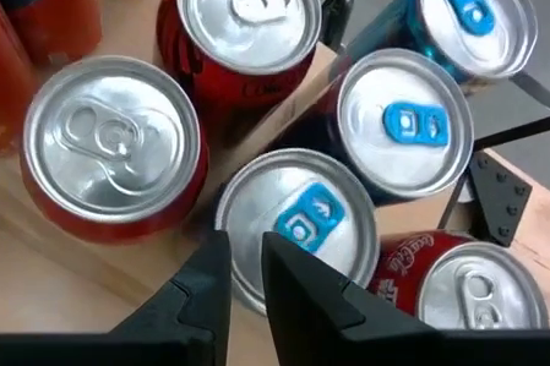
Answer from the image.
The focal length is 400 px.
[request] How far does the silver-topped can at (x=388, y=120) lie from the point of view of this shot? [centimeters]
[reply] About 13.1 cm from the camera.
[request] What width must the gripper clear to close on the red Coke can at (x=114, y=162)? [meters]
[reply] Around 0.056 m across.
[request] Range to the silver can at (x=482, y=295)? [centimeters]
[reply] Depth: 14.0 cm.
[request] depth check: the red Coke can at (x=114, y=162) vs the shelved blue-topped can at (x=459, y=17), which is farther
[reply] The shelved blue-topped can, I'd say.
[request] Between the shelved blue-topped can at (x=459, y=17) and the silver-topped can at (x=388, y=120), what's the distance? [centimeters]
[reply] I get 5.3 cm.
